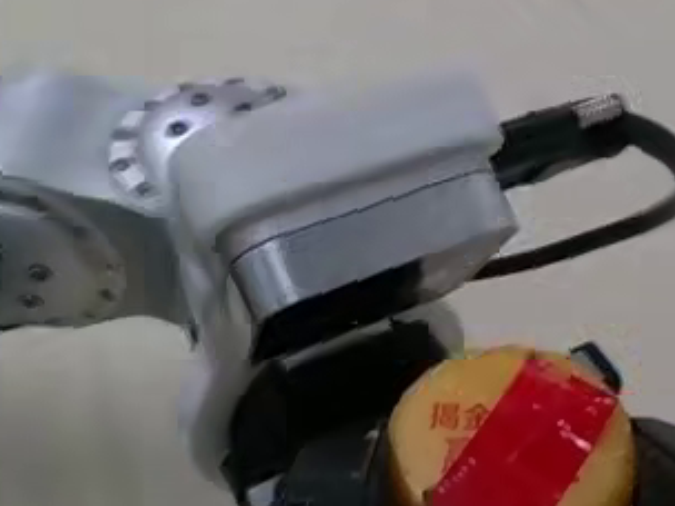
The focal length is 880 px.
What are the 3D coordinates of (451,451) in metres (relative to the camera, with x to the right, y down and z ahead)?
(0.012, 0.021, 0.092)

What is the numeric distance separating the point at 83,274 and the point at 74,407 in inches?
5.86

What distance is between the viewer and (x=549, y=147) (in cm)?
14.9

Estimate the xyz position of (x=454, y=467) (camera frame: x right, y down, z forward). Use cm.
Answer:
(1.2, 2.3, 9.0)

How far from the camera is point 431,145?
0.428 ft

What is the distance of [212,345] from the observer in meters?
0.15

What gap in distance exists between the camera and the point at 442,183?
132mm

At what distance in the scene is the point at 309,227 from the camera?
13.0cm

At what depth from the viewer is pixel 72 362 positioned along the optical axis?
1.248 feet

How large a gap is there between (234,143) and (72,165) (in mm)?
98

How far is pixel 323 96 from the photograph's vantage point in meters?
0.14

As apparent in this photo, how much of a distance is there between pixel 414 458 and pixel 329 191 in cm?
5.0

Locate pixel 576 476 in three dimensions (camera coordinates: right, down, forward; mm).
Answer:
(25, 23, 88)

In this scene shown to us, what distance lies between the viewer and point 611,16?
0.54 metres

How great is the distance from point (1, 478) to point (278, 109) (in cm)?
26.0

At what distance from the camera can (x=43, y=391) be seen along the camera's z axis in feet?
1.22

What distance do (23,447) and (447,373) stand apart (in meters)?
0.29
